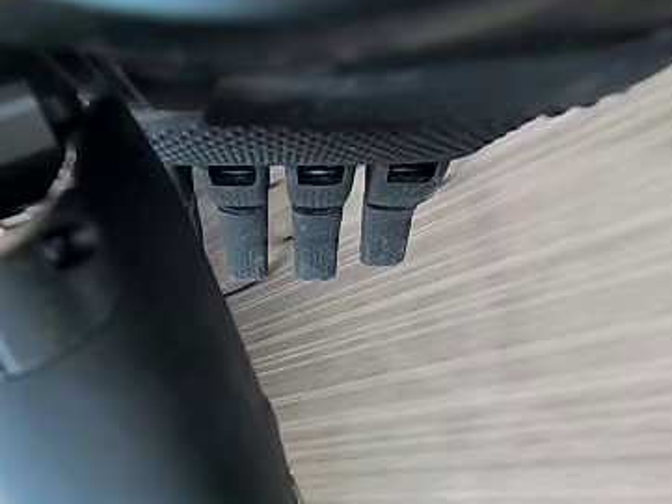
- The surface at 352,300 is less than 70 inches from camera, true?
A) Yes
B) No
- A
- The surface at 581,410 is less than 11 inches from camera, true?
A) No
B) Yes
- A
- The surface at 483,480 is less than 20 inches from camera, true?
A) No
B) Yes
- A
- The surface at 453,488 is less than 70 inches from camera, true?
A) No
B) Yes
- B
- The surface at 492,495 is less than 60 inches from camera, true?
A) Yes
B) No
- A
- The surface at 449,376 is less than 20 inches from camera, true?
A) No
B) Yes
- A
